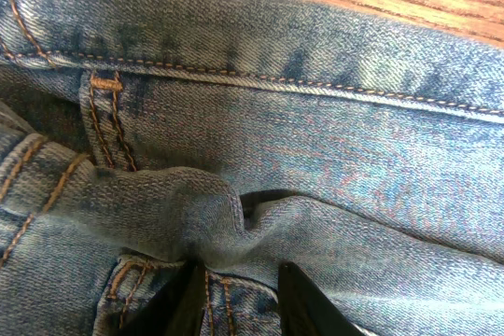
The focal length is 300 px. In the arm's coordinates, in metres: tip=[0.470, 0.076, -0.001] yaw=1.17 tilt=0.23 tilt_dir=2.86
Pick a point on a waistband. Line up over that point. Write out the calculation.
Waistband: at (317, 89)
Spot straight below the gripper: (240, 275)
Gap right in the picture ≈ 0.021 m
Gap up in the picture ≈ 0.057 m
Picture right, in the arm's axes = (cos(yaw), sin(yaw)) = (cos(1.17), sin(1.17)) = (0.390, 0.921)
Picture up, in the arm's axes = (-sin(yaw), cos(yaw)) = (-0.921, 0.390)
Move = gap right × picture right + gap up × picture up = 0.021 × (0.390, 0.921) + 0.057 × (-0.921, 0.390) = (-0.044, 0.042) m
New position = tip + move = (0.470, 0.076) + (-0.044, 0.042) = (0.426, 0.118) m
Distance to move = √((-0.044)² + 0.042²) = 0.061 m
Lined up before the move (within 0.02 m)? 0.061 ≥ 0.02, so no
